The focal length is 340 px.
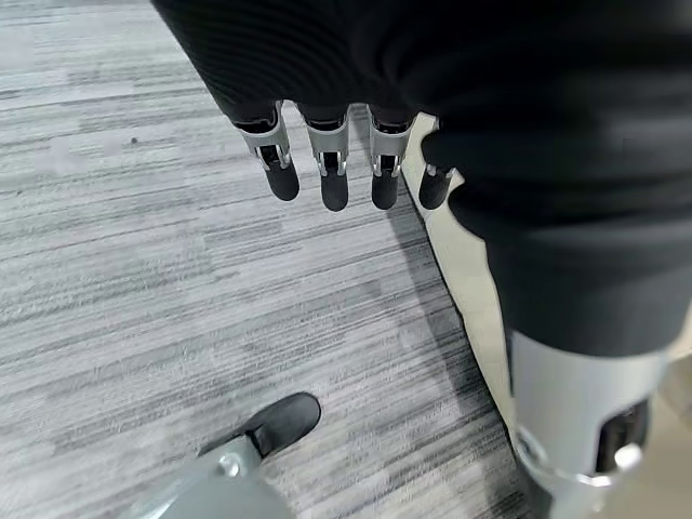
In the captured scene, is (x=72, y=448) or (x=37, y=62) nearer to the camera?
(x=72, y=448)

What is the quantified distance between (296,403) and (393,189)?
44.6 cm

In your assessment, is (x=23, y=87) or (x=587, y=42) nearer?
(x=587, y=42)

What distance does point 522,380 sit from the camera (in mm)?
73

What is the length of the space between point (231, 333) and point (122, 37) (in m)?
0.613

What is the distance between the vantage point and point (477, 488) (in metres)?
0.574

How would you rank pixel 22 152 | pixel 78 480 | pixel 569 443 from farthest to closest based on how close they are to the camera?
1. pixel 22 152
2. pixel 78 480
3. pixel 569 443

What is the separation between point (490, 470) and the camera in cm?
58.5

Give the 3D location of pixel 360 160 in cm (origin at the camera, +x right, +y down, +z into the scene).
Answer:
(1.4, -24.2, 69.1)

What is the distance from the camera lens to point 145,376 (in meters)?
0.519

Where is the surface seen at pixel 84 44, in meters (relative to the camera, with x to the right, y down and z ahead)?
(-0.505, -0.440, 0.629)

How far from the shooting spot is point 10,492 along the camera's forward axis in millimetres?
449

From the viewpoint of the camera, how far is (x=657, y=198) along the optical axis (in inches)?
1.89

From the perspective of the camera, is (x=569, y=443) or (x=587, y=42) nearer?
(x=587, y=42)

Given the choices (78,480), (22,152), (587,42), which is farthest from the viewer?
(22,152)

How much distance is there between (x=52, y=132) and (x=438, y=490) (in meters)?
0.892

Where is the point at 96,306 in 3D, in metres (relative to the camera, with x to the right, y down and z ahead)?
(-0.400, 0.043, 0.528)

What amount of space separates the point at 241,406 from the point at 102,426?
7.62 inches

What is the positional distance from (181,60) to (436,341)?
0.732m

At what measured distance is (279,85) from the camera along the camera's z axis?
82mm

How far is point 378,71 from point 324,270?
0.553m

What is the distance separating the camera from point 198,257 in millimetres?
577

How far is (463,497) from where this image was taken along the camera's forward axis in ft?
1.857
